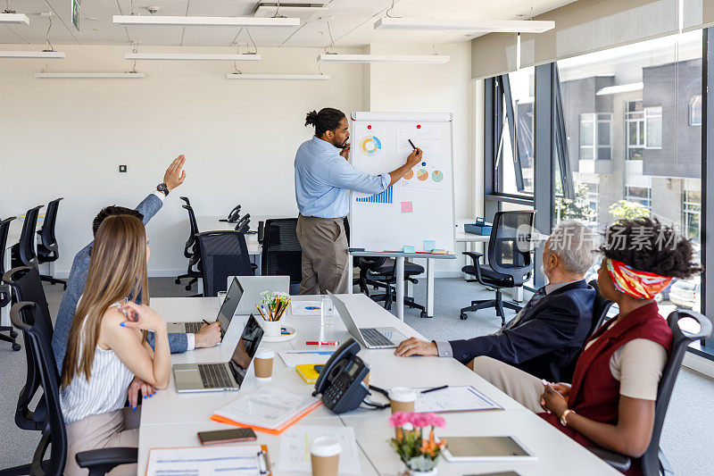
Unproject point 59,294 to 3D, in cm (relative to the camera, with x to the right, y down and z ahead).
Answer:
(-337, 64, 798)

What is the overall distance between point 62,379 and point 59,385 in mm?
33

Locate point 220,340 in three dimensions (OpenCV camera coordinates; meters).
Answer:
(-0.57, 0.43, 2.94)

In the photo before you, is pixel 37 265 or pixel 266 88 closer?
pixel 37 265

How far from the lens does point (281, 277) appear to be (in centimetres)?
334

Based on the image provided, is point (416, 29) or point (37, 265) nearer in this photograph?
point (416, 29)

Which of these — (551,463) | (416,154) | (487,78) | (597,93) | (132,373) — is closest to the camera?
(551,463)

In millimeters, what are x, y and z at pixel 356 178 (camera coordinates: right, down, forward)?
(-3, -411, 4840)

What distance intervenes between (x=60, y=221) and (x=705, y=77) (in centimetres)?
744

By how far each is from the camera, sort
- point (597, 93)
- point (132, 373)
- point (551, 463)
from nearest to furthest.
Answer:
point (551, 463) → point (132, 373) → point (597, 93)

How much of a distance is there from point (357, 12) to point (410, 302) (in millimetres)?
2872

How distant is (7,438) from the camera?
12.4 feet

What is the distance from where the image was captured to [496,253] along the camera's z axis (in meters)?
6.51

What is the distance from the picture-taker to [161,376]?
233 centimetres

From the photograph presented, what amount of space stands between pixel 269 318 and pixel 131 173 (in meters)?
6.47

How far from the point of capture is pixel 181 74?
894 cm

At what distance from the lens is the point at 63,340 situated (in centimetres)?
245

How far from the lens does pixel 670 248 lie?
207 centimetres

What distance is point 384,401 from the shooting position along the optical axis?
7.29ft

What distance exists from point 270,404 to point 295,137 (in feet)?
23.9

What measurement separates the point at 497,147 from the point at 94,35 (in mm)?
4944

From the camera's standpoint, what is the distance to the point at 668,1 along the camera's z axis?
5070 mm
